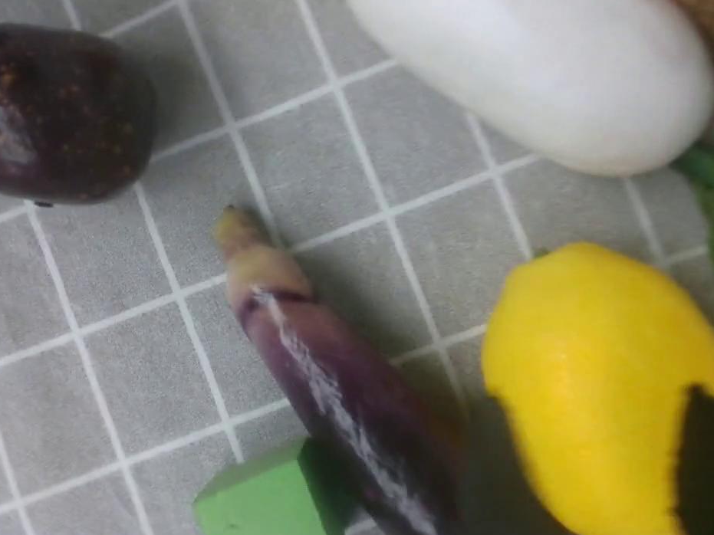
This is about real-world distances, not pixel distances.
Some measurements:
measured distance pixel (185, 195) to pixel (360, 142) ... 0.065 meters.
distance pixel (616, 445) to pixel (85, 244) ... 0.186 meters.
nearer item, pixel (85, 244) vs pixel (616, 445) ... Pixel (616, 445).
